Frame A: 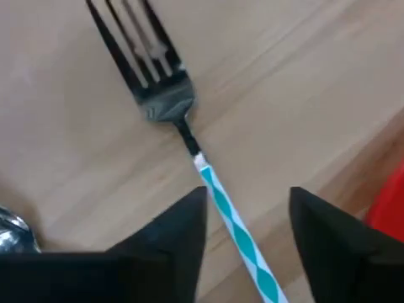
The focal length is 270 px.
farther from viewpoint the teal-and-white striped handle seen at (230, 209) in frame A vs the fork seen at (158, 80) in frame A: the teal-and-white striped handle
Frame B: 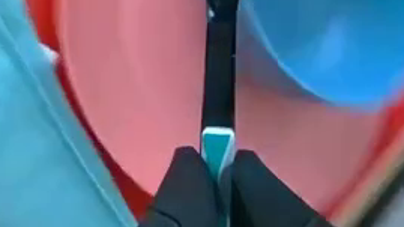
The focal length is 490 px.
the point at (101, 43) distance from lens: 11.3 inches
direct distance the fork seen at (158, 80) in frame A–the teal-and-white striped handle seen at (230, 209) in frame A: 3.7 inches
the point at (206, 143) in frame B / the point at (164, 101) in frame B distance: 8.0 inches
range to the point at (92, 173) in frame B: 11.1 inches
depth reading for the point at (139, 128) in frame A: 6.4 inches
